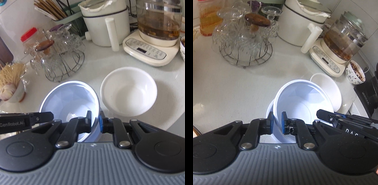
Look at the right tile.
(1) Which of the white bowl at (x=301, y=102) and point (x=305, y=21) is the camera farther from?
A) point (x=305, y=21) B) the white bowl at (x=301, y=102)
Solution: A
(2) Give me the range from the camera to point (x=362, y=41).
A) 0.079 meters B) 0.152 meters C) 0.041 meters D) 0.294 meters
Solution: D
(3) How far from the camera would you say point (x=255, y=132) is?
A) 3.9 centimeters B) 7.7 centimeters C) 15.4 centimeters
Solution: B
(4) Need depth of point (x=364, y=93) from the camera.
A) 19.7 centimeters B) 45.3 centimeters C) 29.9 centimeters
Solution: B
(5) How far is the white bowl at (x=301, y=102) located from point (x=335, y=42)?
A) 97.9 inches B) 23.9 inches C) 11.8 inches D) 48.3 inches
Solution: C
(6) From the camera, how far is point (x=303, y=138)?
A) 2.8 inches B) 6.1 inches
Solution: A
